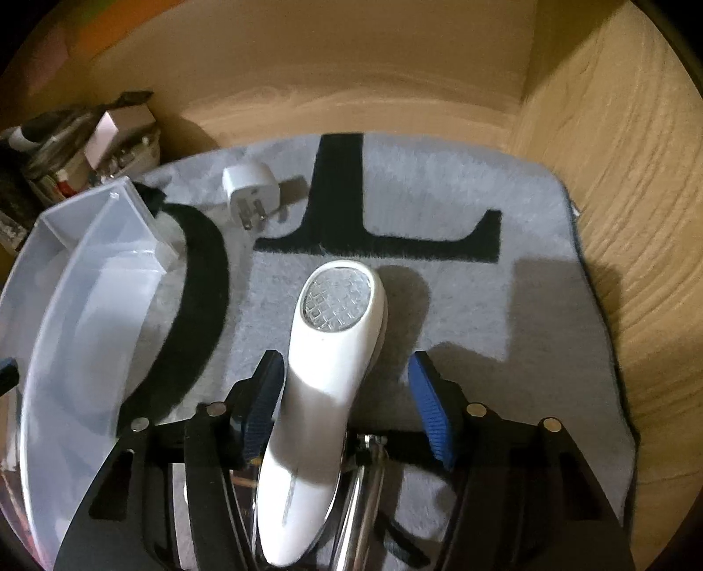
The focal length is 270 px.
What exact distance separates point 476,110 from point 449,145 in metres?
0.09

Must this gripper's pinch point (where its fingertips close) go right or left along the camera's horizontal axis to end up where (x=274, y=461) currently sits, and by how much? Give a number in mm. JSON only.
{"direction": "left", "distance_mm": 28}

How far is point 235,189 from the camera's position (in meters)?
0.16

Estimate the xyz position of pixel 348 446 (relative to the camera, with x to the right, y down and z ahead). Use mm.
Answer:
(1, 65, 99)

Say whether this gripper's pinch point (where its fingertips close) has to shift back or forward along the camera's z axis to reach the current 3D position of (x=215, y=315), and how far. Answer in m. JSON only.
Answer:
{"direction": "forward", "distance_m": 0.019}

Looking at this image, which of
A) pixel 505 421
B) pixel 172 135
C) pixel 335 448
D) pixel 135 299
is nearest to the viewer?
pixel 505 421

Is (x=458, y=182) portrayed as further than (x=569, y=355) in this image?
Yes

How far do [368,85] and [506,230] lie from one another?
0.20m

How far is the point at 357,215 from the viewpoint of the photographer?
0.18 meters

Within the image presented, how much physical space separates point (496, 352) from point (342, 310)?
0.290ft

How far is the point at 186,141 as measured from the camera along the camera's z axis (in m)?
0.27

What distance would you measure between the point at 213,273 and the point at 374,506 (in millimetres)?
163

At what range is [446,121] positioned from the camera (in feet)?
0.79

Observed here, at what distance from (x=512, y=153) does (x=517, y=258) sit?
180mm

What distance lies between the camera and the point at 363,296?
4.44 inches

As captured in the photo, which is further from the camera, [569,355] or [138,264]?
[138,264]

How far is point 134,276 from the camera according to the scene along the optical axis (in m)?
0.17

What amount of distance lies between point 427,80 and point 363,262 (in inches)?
8.44

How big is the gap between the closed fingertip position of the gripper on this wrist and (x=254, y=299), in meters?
0.07

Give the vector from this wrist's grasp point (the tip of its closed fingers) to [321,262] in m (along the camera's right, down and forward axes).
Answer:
(-0.016, -0.054, 0.035)

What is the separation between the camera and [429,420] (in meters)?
0.08

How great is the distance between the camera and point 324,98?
0.765 feet

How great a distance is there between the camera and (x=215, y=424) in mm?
67

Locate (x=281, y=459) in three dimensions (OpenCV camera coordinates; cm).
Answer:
(-2.4, 6.4, 8.7)

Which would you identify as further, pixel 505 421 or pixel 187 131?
pixel 187 131

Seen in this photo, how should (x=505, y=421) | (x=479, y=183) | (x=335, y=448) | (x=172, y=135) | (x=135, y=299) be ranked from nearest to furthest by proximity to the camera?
(x=505, y=421) < (x=335, y=448) < (x=135, y=299) < (x=479, y=183) < (x=172, y=135)

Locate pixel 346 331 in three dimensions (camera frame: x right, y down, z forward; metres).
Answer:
(0.000, 0.015, 0.103)
